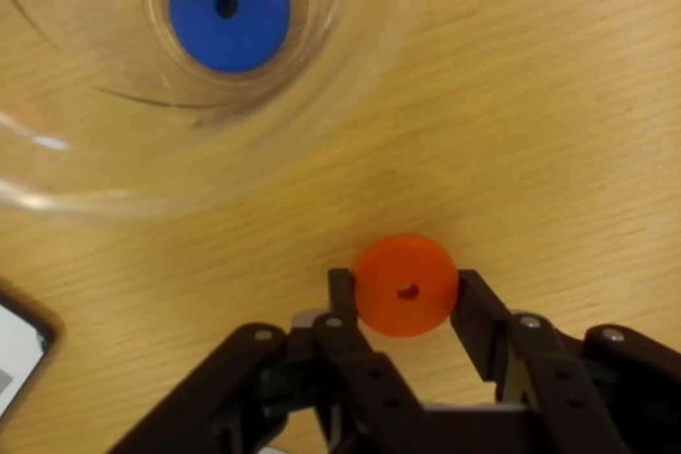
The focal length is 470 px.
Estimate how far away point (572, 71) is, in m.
0.16
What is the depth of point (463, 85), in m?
0.17
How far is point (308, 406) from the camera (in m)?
0.12
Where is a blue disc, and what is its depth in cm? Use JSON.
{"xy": [231, 31], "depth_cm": 15.5}
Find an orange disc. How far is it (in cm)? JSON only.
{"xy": [406, 281], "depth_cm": 17.2}
